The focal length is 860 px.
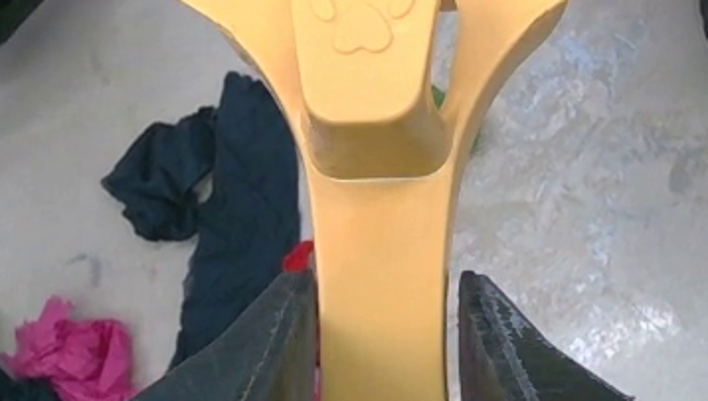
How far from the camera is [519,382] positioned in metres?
0.10

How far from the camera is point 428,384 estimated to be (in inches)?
4.67

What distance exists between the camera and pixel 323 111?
10.7 centimetres

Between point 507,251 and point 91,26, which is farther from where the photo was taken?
point 91,26

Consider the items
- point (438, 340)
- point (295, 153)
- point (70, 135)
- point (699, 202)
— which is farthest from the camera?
point (70, 135)

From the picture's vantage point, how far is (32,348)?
14.97 inches

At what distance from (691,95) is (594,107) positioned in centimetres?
4.5

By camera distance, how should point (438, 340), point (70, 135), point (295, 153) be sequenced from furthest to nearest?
point (70, 135) → point (295, 153) → point (438, 340)

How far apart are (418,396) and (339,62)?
4.7cm

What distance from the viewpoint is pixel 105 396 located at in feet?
1.23

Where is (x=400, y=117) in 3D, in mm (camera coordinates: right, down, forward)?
(6, -10, 106)

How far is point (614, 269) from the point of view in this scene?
1.227ft

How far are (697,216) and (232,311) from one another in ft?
0.69

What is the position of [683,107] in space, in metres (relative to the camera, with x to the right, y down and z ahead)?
(0.154, -0.043, 0.393)

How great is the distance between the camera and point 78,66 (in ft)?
1.48

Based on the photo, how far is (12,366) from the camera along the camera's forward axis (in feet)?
1.28

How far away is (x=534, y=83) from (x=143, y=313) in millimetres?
213

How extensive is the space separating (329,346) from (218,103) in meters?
0.32

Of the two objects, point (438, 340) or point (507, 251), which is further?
point (507, 251)

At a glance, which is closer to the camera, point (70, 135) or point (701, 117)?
point (701, 117)

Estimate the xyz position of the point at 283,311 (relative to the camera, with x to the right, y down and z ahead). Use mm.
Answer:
(-10, 16, 122)

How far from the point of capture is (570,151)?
39.5cm
